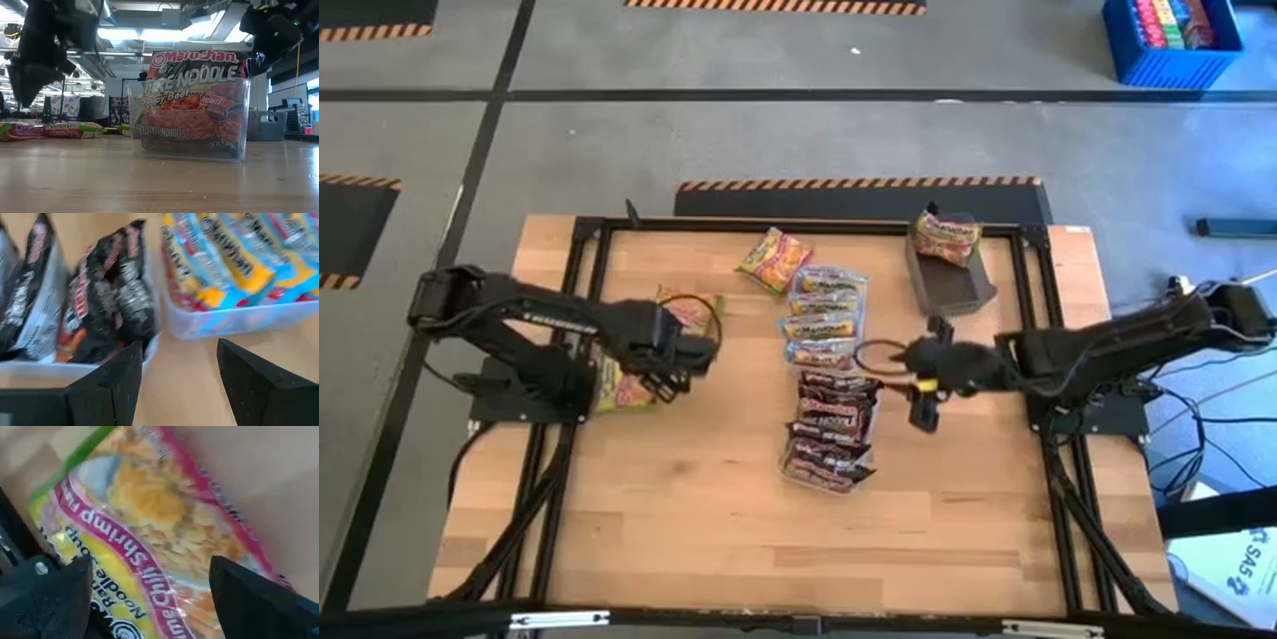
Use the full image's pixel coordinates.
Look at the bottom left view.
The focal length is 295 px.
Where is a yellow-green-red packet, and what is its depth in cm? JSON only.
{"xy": [165, 530], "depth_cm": 13.9}
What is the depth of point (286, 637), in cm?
6.3
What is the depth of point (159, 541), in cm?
14.3
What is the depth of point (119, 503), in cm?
14.4
